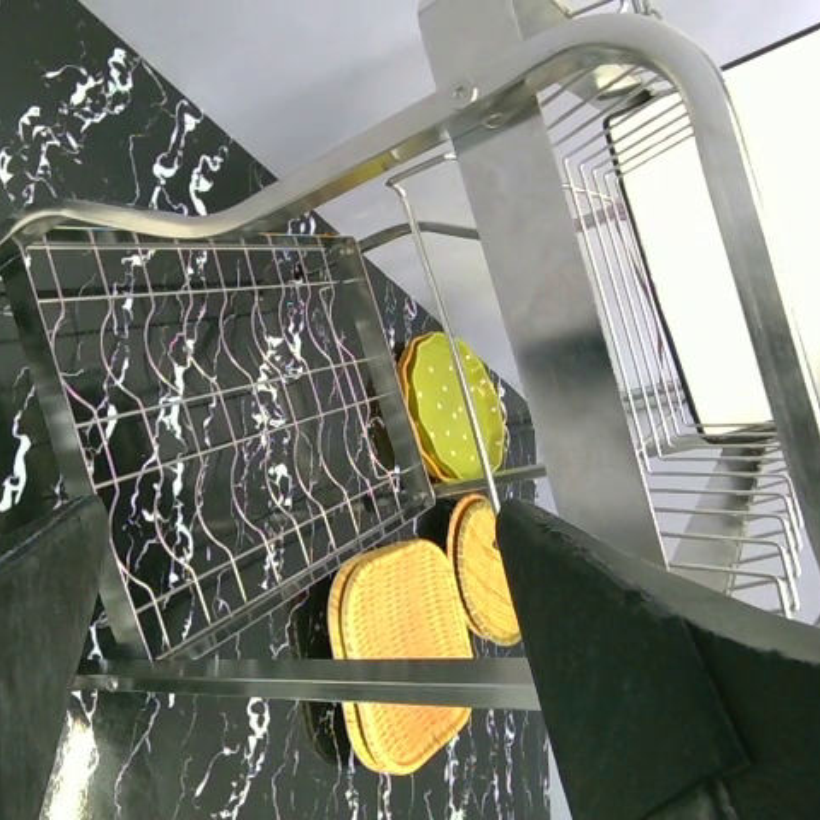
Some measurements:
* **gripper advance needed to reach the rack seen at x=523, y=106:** 118 mm.
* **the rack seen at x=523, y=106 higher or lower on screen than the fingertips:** Higher.
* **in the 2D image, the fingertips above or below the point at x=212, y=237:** Below.
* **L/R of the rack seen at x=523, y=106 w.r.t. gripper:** Right.
